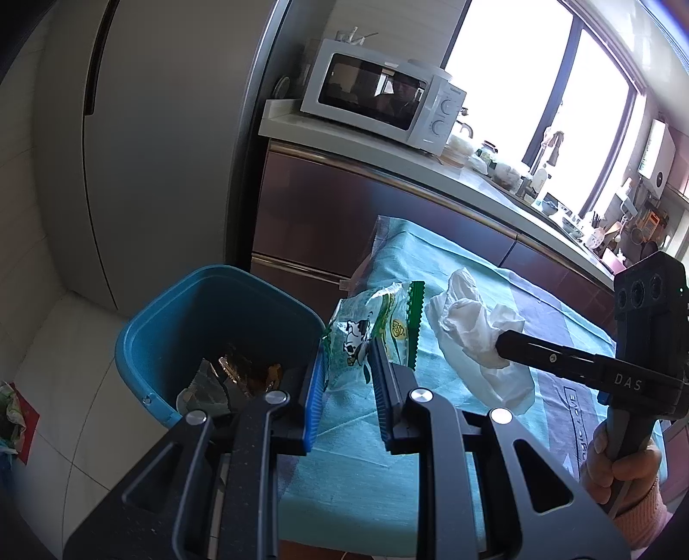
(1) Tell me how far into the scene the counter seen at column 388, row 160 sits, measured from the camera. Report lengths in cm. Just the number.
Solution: 54.5
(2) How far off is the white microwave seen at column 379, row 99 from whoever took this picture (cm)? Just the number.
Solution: 61.3
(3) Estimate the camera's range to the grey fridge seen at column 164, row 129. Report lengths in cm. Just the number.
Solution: 39.3
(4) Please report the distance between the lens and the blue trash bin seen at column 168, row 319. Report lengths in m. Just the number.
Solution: 0.255
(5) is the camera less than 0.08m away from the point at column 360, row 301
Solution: no
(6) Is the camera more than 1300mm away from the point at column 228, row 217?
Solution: no
